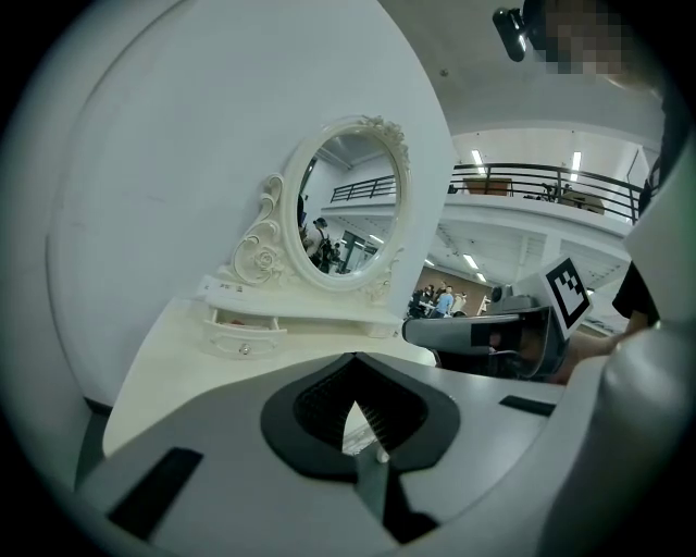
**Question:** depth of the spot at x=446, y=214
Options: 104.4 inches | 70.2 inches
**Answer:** 104.4 inches

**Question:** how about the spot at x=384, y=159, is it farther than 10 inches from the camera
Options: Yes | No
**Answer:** Yes

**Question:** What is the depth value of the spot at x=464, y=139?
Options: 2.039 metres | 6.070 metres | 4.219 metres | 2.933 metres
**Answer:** 2.933 metres

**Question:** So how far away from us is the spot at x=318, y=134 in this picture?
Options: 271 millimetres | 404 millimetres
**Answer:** 404 millimetres

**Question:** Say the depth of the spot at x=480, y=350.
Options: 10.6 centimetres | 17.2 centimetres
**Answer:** 10.6 centimetres

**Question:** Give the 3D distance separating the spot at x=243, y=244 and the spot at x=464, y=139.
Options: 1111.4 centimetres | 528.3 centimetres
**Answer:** 528.3 centimetres

